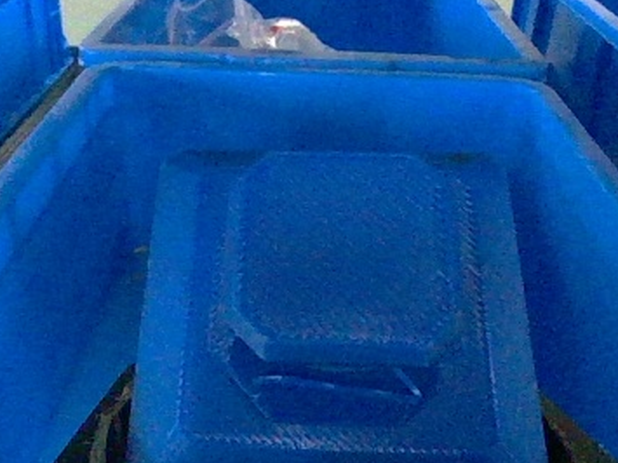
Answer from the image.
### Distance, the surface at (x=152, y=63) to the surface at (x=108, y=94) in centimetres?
roughly 4.0 cm

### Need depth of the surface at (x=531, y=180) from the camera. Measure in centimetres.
roughly 47.6 cm

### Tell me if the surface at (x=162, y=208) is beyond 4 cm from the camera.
yes

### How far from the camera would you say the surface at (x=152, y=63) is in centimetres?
roughly 51.1 cm

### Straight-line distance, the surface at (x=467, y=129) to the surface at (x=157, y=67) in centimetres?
roughly 23.0 cm

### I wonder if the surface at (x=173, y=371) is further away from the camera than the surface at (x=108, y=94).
no

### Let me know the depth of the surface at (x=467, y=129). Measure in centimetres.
roughly 52.4 cm

